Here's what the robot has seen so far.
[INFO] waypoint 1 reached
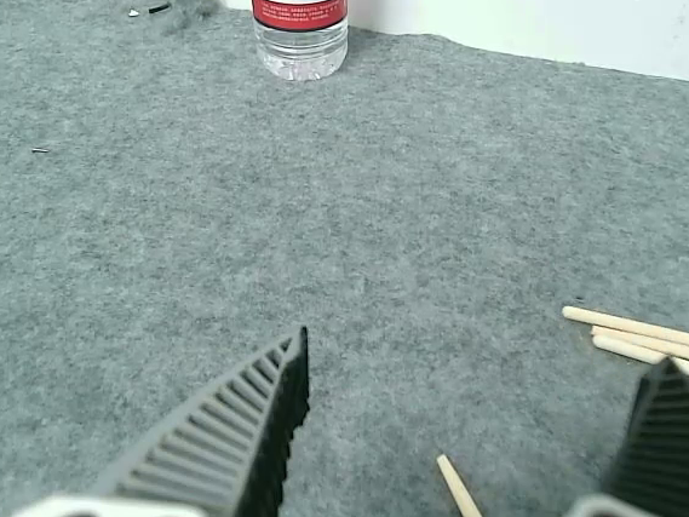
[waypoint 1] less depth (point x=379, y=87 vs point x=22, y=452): point x=22, y=452
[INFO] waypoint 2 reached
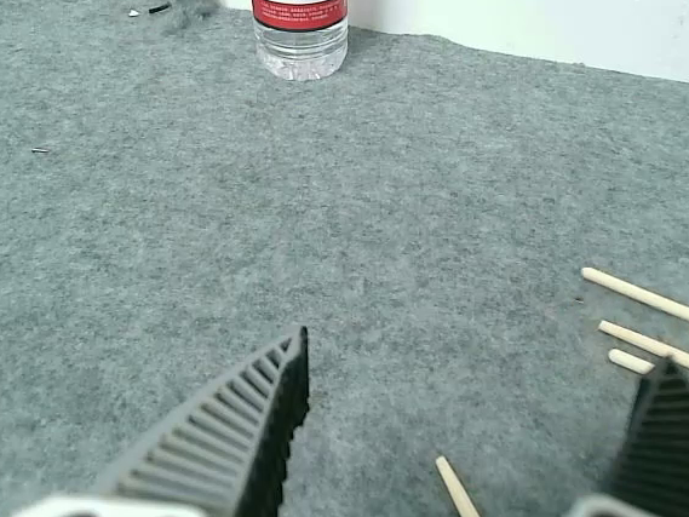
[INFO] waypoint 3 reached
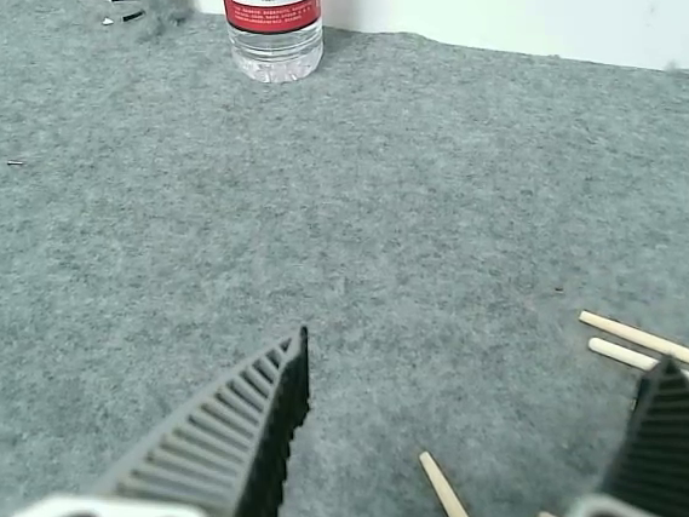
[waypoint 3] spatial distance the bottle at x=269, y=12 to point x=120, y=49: 134 mm
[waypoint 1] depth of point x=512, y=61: 381 mm
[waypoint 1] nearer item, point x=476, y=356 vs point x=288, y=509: point x=288, y=509
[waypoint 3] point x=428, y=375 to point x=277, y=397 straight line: 128 mm
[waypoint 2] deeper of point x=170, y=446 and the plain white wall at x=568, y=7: the plain white wall at x=568, y=7
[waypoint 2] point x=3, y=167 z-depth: 301 mm
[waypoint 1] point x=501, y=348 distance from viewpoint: 226 mm
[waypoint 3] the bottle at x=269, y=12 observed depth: 327 mm
